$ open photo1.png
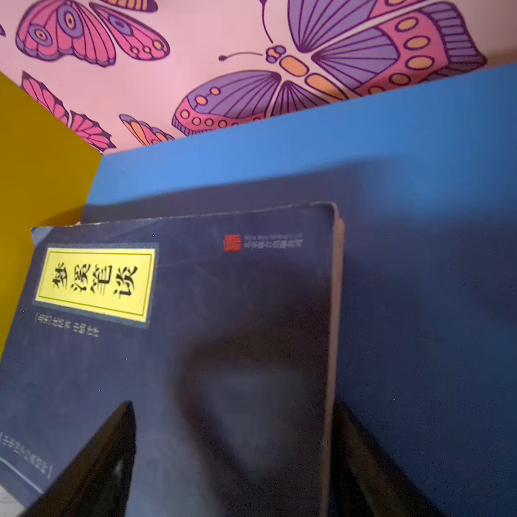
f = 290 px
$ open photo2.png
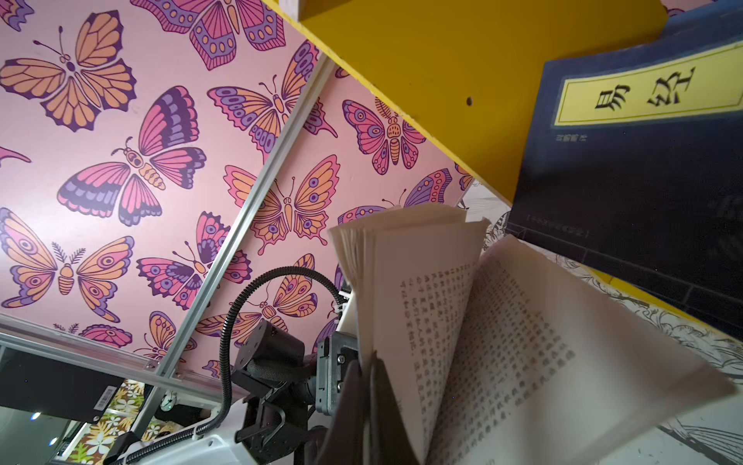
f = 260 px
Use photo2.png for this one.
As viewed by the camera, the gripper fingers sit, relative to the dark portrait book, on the left.
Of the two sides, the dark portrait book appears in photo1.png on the left.
